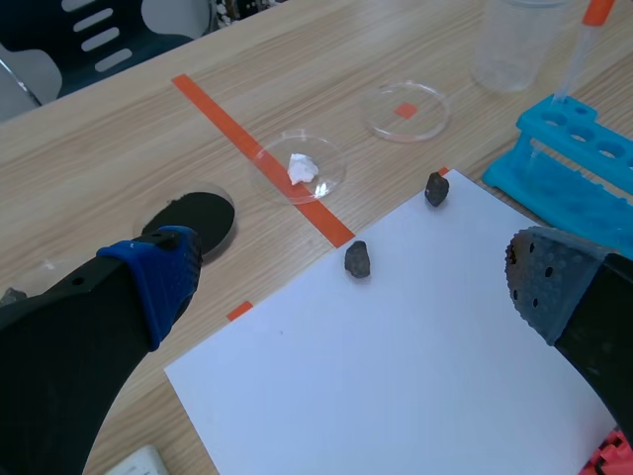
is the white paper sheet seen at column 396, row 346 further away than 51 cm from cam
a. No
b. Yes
a
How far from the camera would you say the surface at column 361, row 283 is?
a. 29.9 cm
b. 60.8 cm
a
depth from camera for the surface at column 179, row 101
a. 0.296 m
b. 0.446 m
b
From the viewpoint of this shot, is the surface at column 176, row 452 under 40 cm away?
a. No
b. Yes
b
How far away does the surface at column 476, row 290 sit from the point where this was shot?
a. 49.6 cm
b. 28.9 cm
b
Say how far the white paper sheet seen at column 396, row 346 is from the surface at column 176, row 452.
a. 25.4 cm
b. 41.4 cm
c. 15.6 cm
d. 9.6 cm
c
